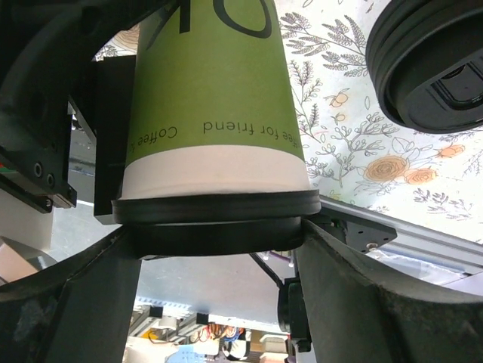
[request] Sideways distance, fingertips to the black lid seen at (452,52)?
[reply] It comes to 0.117 m right.
